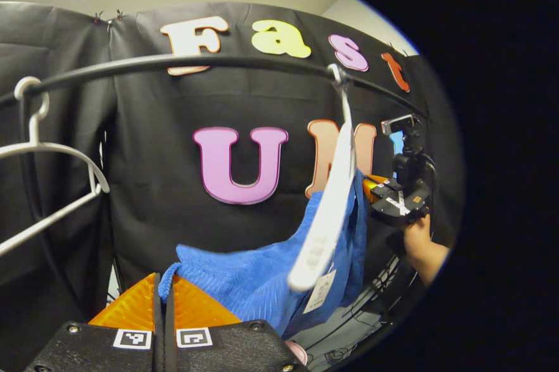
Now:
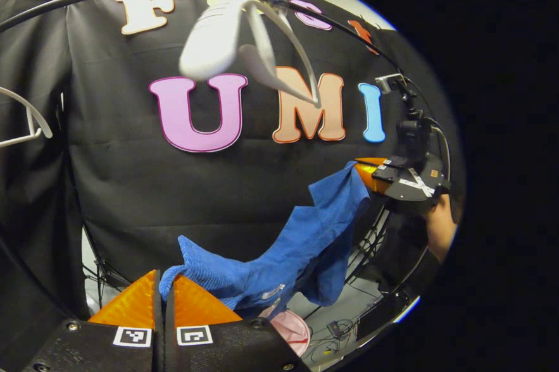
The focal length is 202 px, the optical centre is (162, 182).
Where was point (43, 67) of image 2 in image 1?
[89, 101]
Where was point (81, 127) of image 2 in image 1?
[124, 168]
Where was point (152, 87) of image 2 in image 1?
[196, 136]
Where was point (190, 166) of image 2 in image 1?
[226, 216]
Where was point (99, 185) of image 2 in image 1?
[135, 224]
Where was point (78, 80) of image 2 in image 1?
[122, 118]
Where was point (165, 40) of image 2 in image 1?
[212, 86]
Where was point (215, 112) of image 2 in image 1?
[254, 166]
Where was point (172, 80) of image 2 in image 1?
[216, 131]
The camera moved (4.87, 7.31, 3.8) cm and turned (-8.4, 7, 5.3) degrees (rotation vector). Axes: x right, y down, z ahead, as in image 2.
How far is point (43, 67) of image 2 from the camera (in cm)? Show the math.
Match in image 1: (89, 101)
Lens distortion: too large to triangulate
Depth by eye ≈ 49.1 cm
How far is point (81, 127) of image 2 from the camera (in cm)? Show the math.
Match in image 1: (124, 168)
Lens distortion: too large to triangulate
Depth by eye ≈ 65.7 cm
